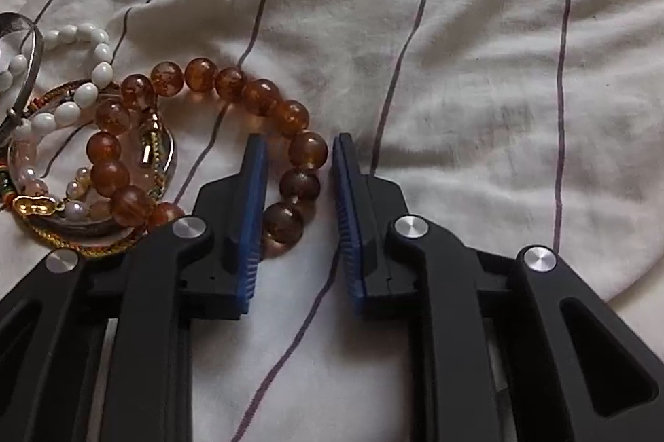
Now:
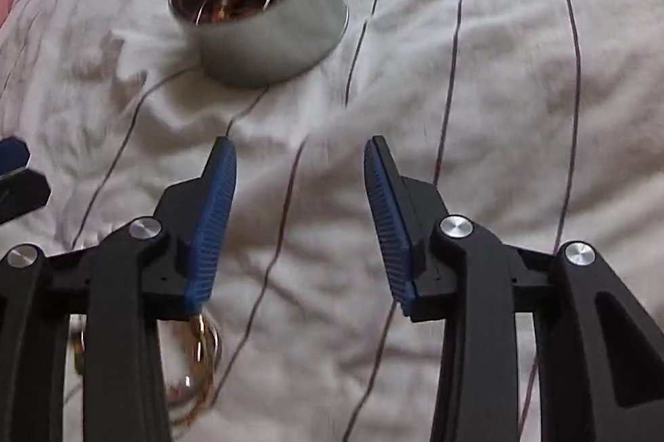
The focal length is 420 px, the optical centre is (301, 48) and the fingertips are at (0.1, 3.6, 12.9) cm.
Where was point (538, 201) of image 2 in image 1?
out of view
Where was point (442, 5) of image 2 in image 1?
out of view
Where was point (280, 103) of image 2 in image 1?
out of view
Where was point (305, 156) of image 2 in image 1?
out of view
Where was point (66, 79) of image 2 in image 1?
out of view
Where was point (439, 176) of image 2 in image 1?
out of view
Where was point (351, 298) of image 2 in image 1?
[338, 91]
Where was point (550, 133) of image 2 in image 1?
out of view
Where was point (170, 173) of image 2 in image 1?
out of view
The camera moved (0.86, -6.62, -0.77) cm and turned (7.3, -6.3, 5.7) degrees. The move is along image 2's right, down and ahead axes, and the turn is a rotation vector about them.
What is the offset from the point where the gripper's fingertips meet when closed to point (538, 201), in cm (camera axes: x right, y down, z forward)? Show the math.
Match in image 1: out of view, so can't triangulate
Estimated depth: about 12.7 cm
Right of the camera: about 8.6 cm
Down from the camera: about 5.6 cm
Offset = (right, down, depth) - fingertips = (8.6, 5.6, 12.7) - (0.1, 3.6, 12.9) = (8.5, 2.0, -0.2) cm
Between the fingers? no
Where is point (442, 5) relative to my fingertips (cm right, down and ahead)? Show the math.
Match in image 1: out of view, so can't triangulate
Estimated depth: about 20.3 cm
Right of the camera: about 7.2 cm
Down from the camera: about -2.2 cm
Offset = (right, down, depth) - fingertips = (7.2, -2.2, 20.3) - (0.1, 3.6, 12.9) = (7.1, -5.8, 7.4) cm
Between the fingers? no
